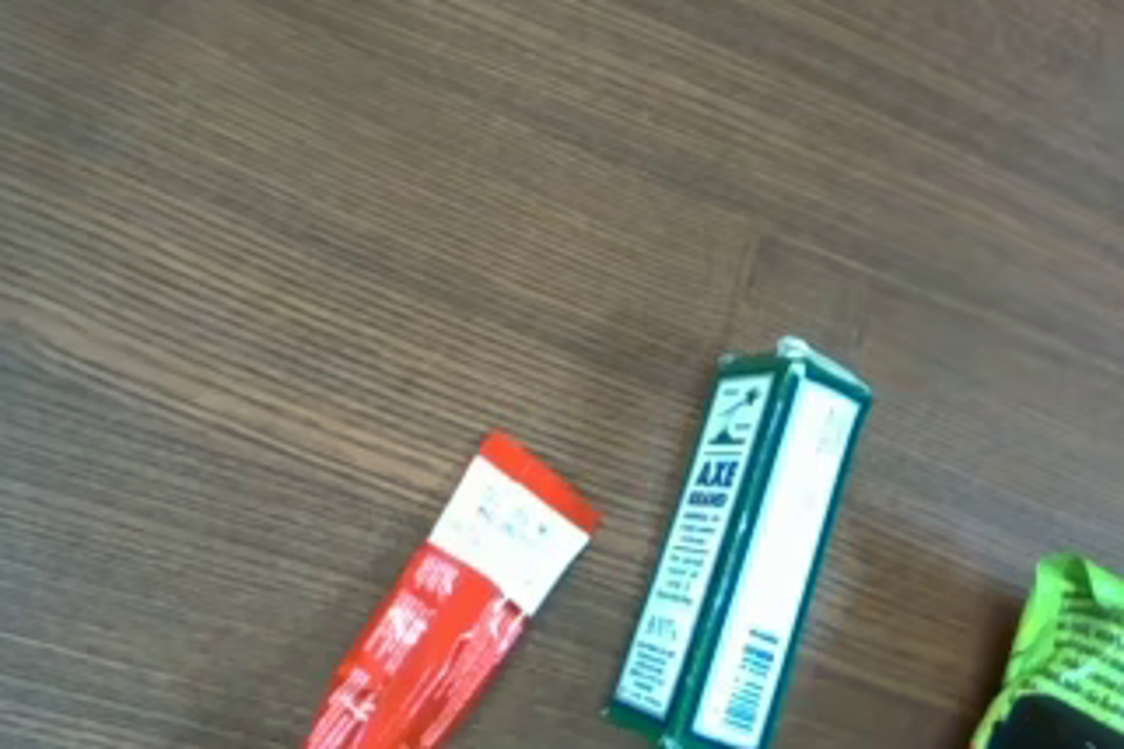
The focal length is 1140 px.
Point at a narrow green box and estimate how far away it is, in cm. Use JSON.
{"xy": [754, 516], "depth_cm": 26.0}
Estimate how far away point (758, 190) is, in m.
0.306
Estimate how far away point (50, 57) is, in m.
0.260
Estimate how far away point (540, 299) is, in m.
0.286
